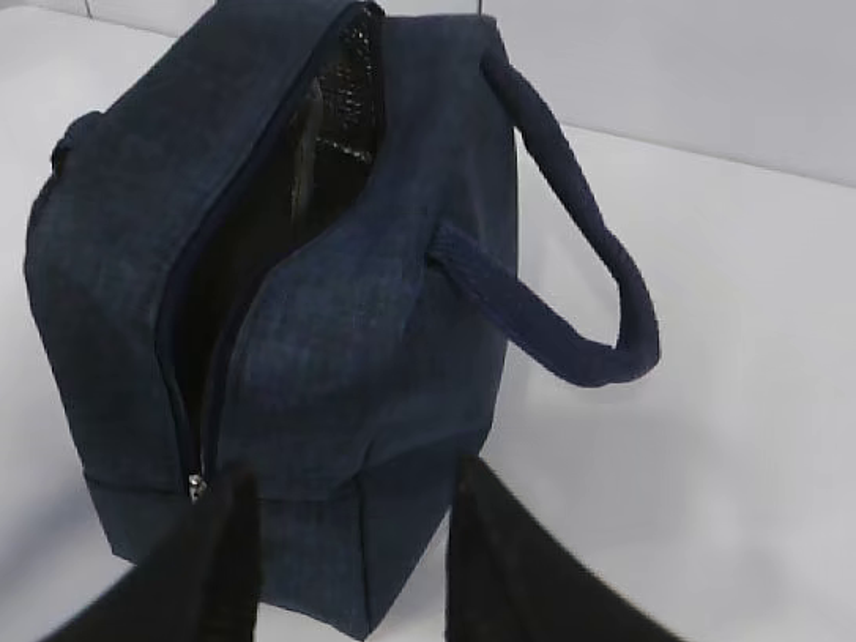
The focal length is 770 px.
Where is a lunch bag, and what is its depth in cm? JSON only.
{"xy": [273, 283], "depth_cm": 21.6}
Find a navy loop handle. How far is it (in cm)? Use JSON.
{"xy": [577, 358], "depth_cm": 23.7}
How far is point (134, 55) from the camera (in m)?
0.707
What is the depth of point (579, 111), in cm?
58.3
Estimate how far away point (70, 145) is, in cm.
24.8
